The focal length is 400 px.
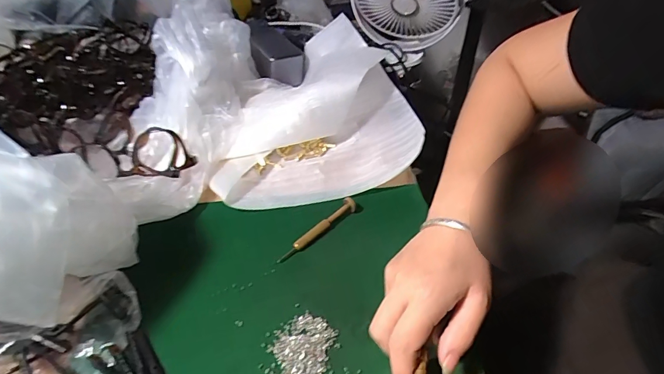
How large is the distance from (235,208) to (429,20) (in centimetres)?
41.7

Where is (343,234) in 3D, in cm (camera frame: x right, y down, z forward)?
(1.2, 4.6, 38.9)

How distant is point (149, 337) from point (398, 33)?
550mm

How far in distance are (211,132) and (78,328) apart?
0.736 feet

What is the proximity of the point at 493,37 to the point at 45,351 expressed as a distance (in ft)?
3.806

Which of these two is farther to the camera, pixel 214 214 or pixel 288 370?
pixel 214 214

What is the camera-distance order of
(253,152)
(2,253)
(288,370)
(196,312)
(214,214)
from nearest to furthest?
(2,253) → (288,370) → (196,312) → (214,214) → (253,152)

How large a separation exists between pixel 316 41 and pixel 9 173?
409 millimetres

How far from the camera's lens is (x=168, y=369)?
30.2 cm

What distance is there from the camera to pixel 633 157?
100.8 cm

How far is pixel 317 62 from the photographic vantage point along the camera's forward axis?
1.761 feet

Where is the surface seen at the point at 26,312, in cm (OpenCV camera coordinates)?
(-20.4, 8.4, 26.6)

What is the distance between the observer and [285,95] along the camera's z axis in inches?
18.44

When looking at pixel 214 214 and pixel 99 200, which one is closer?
pixel 99 200

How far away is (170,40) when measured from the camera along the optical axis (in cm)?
45.1

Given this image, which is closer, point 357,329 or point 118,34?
point 357,329

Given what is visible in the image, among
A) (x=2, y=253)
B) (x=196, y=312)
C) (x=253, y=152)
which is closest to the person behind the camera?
(x=2, y=253)

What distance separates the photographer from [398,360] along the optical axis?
25.7 cm

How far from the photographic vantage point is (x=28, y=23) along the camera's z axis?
22.42 inches

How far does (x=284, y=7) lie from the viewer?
0.692 meters

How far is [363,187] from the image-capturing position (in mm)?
419

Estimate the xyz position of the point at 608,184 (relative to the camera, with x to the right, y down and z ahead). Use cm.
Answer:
(72.2, -0.5, 104.1)

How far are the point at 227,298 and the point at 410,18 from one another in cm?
48.2
